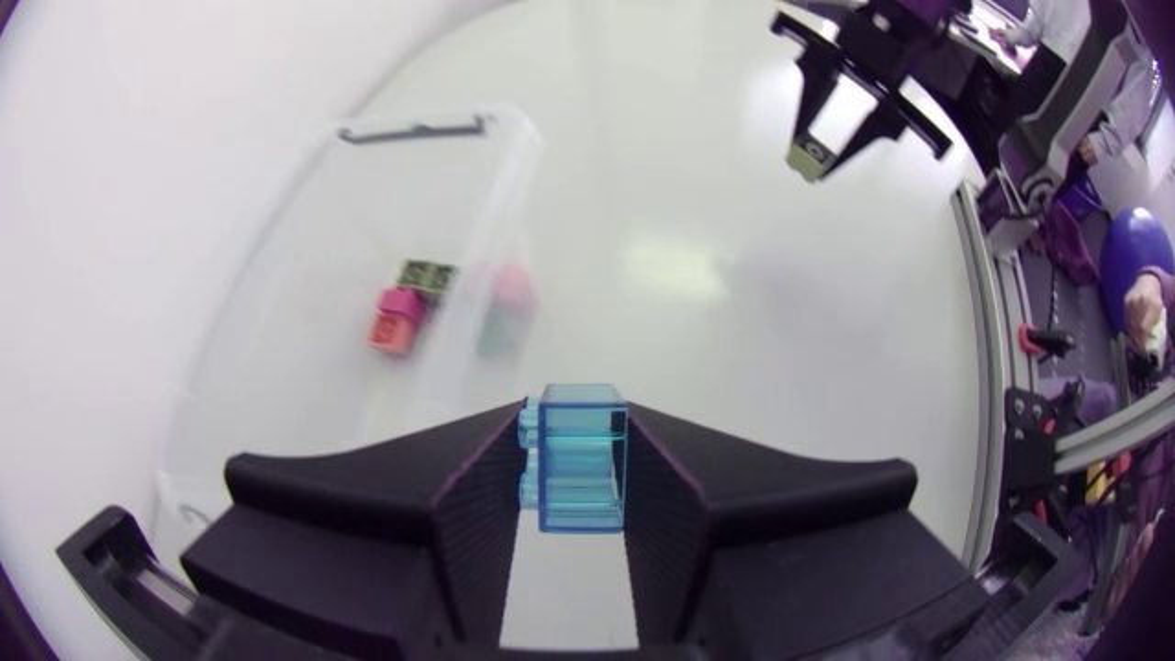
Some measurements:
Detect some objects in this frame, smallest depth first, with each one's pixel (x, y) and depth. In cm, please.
1. pink toy brick: [397, 320]; 33.6 cm
2. dark green toy brick: [430, 280]; 35.3 cm
3. clear plastic bin: [287, 366]; 36.3 cm

